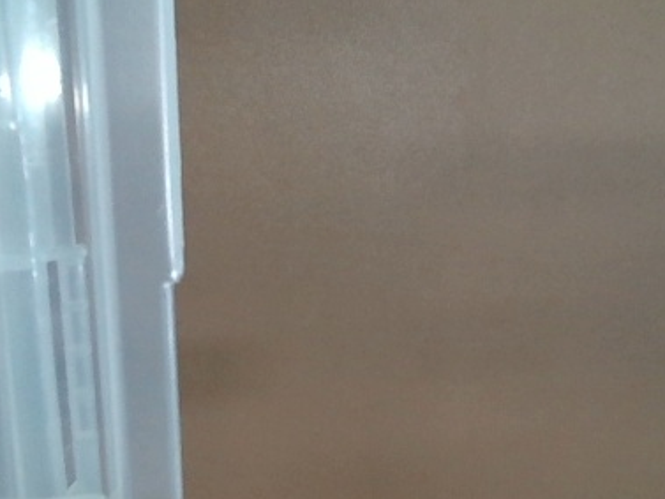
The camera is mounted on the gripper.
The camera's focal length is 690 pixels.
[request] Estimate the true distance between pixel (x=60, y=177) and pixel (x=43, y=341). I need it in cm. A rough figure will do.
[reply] 5
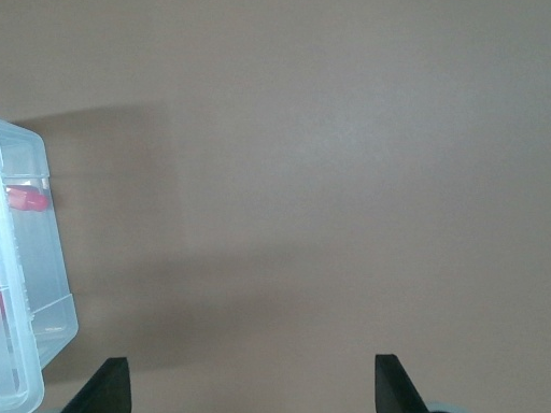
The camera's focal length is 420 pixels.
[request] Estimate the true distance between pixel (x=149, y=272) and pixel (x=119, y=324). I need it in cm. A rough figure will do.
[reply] 10
